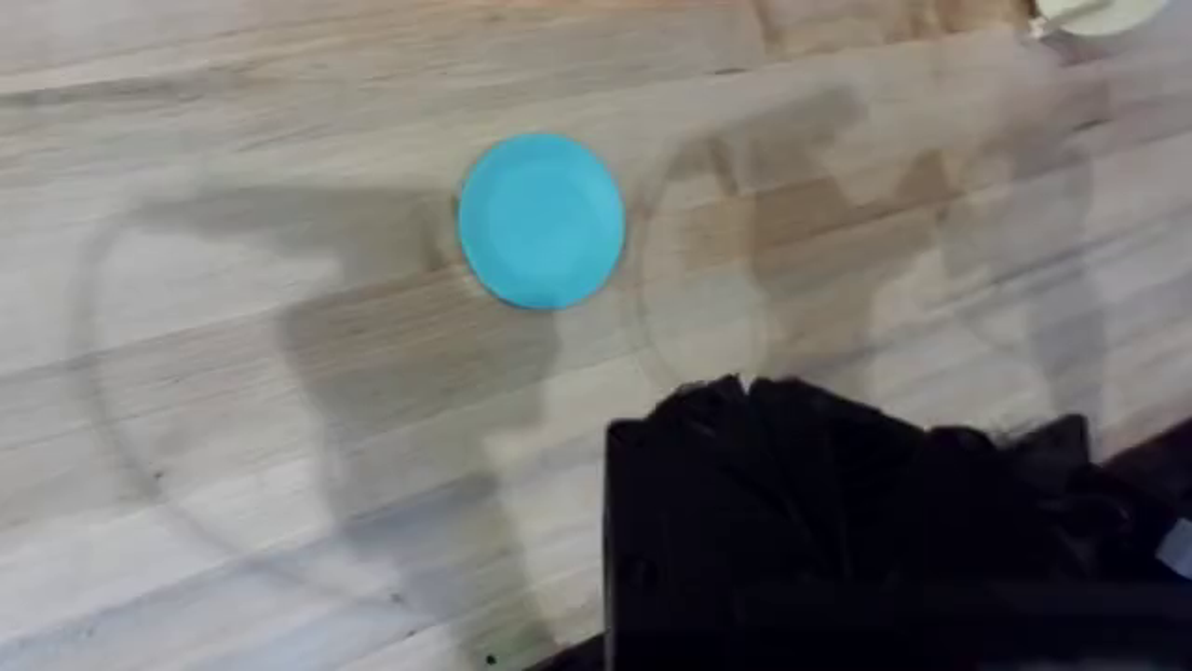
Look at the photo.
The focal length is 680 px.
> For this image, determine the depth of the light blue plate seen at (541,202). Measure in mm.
452mm
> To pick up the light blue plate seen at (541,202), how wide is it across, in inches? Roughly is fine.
4in
